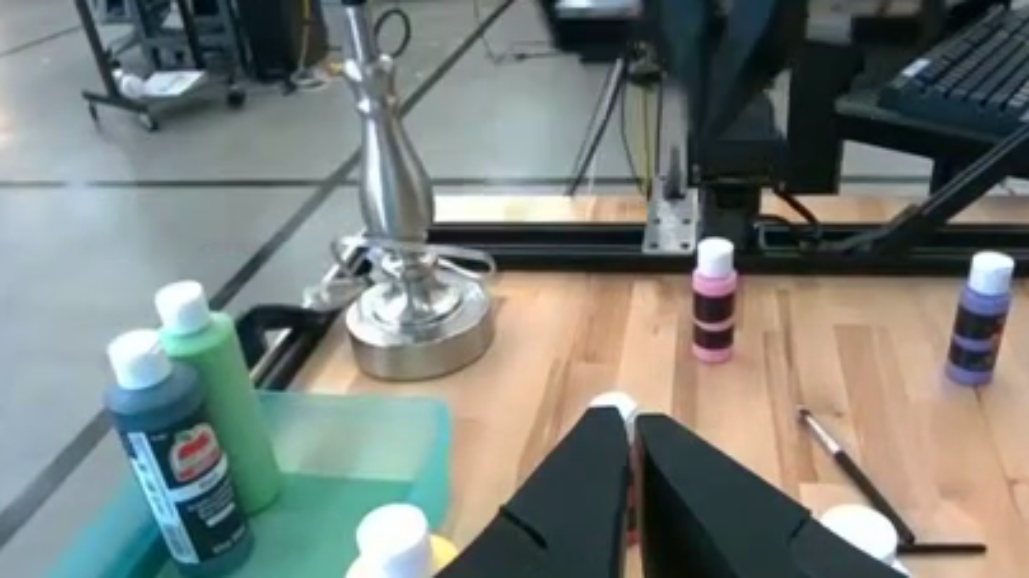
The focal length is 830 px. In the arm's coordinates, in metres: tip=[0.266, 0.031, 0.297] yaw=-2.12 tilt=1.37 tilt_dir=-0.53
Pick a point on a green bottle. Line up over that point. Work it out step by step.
Green bottle: pixel (197, 329)
Spot straight below the gripper: below the picture
Gap right in the picture ~ -0.201 m
Gap up in the picture ~ 0.258 m
Picture right, in the arm's axes = (cos(yaw), sin(yaw)) = (cos(-2.12), sin(-2.12)) = (-0.522, -0.853)
Picture up, in the arm's axes = (-sin(yaw), cos(yaw)) = (0.853, -0.522)
Move = gap right * picture right + gap up * picture up = -0.201 * (-0.522, -0.853) + 0.258 * (0.853, -0.522) = (0.325, 0.037) m
Target = tip + move = (0.266, 0.031) + (0.325, 0.037) = (0.591, 0.068) m
Distance to move = sqrt(0.325**2 + 0.037**2) = 0.327 m
Lined up before the move (within 0.02 m)? 0.327 >= 0.02, so no
